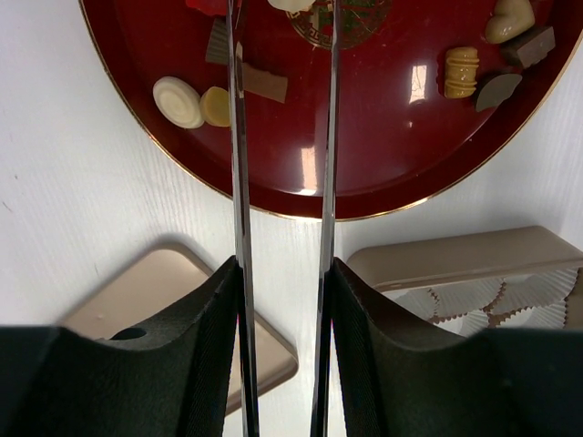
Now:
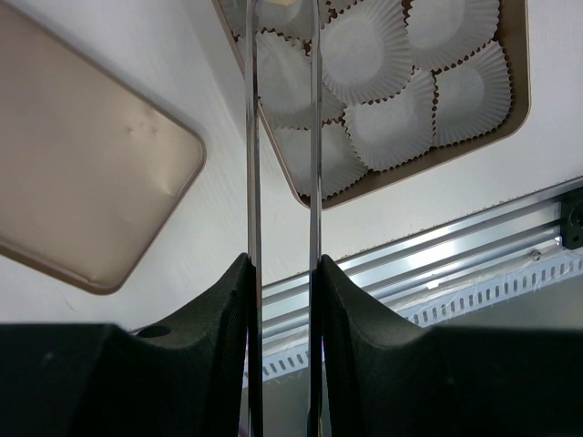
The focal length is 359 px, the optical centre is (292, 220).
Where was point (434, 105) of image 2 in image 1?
hidden
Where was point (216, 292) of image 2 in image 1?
on the gripper
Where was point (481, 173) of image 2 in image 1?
hidden
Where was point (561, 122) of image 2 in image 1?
out of view
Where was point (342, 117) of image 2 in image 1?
hidden
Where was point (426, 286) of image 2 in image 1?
out of view
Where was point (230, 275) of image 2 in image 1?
on the gripper
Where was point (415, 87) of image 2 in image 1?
hidden
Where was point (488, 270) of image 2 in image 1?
out of view
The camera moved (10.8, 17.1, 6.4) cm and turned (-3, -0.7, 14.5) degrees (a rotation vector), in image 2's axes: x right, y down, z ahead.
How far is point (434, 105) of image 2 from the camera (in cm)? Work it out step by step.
In image 1: hidden, so can't triangulate
Depth by eye ~ 27.1 cm
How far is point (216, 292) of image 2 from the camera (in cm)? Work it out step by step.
In image 1: it moves with the camera, so can't triangulate
Depth by eye ~ 10.2 cm
